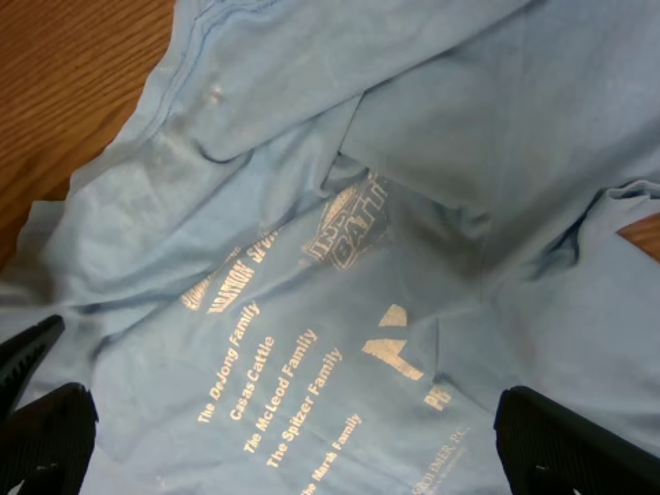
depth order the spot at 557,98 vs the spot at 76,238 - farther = spot at 76,238
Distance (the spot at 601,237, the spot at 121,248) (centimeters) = 28.3
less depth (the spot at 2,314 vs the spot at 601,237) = spot at 601,237
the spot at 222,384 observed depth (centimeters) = 30.7
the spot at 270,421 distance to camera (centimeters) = 30.9
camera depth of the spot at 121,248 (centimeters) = 29.0
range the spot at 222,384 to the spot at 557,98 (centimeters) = 26.3
